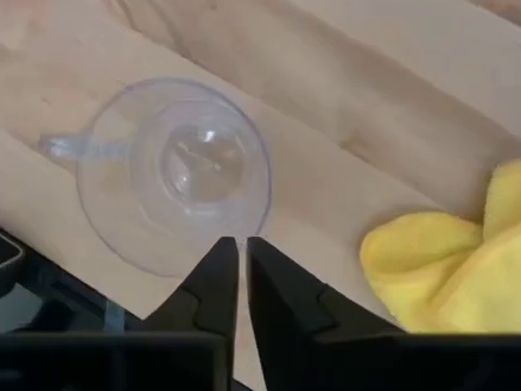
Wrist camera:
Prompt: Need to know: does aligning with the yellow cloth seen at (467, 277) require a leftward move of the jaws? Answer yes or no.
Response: No.

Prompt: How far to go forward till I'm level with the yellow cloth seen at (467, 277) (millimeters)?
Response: 64mm.

